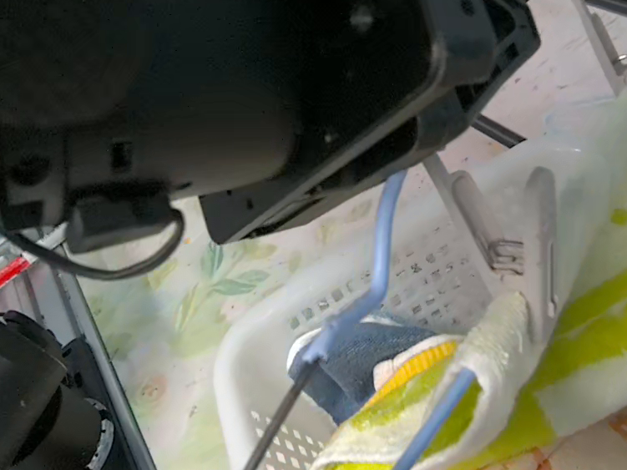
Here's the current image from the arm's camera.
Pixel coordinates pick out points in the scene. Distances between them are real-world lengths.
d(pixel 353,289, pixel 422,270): 47 millimetres
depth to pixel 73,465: 419 millimetres
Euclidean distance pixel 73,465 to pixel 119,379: 79 millimetres
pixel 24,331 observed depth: 371 millimetres
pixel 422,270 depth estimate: 356 millimetres
